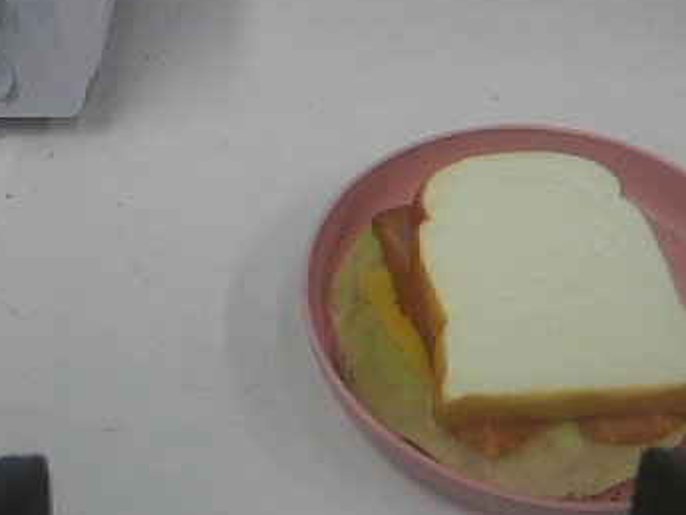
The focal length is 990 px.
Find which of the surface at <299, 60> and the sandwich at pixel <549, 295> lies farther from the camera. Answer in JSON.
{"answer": "surface at <299, 60>"}
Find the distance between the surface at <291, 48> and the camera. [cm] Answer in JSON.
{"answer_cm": 58.6}
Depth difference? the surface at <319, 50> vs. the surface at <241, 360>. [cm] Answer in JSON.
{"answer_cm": 14.9}
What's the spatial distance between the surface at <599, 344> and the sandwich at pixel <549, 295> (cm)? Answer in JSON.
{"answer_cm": 2.9}
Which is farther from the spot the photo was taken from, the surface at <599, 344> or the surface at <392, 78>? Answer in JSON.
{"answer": "surface at <392, 78>"}
